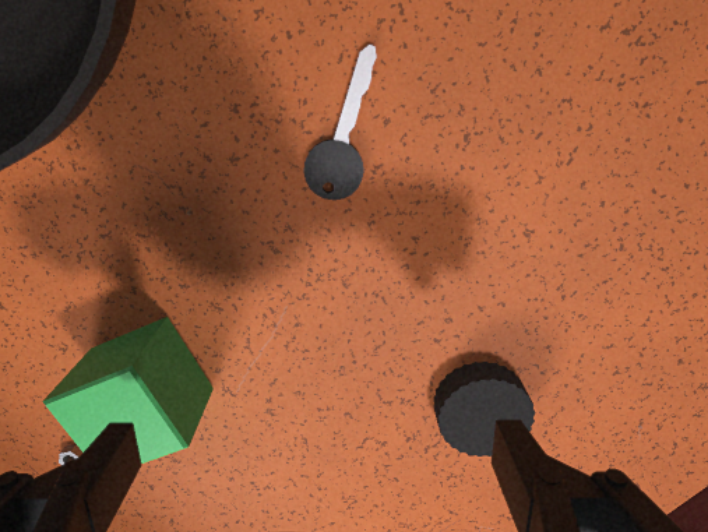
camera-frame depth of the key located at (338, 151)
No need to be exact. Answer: 17 cm
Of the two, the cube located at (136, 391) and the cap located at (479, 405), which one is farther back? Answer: the cap
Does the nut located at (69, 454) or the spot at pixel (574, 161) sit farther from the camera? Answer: the nut located at (69, 454)
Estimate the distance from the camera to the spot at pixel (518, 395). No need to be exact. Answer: 20 cm
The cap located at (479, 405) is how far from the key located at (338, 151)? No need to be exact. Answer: 11 cm
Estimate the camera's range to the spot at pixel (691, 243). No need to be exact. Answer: 19 cm
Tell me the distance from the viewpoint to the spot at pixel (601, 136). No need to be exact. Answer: 17 cm
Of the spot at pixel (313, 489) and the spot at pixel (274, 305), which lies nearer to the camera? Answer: the spot at pixel (274, 305)
